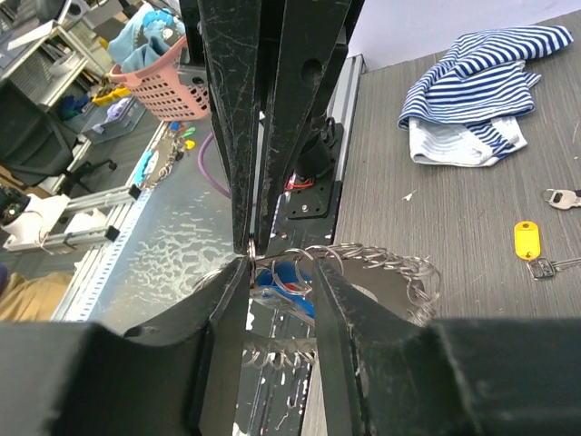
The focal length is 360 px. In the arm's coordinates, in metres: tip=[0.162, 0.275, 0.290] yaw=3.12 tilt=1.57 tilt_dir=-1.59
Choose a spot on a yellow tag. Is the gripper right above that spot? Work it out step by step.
Yellow tag: at (527, 240)
Where the gripper would land: (305, 294)
Error right in the picture ≈ 0.166 m
Error up in the picture ≈ 0.147 m
Picture right, in the arm's axes = (cos(yaw), sin(yaw)) = (cos(3.12), sin(3.12)) = (-1.000, 0.022)
Picture up, in the arm's axes = (-sin(yaw), cos(yaw)) = (-0.022, -1.000)
Move = error right · picture right + error up · picture up = 0.166 · (-1.000, 0.022) + 0.147 · (-0.022, -1.000) = (-0.169, -0.143) m
Target = tip + move = (0.162, 0.275) + (-0.169, -0.143) = (-0.007, 0.132) m
Distance to move = √((-0.169)² + (-0.143)²) = 0.221 m
Lined up (within 0.02 m)? 0.221 ≥ 0.02, so no
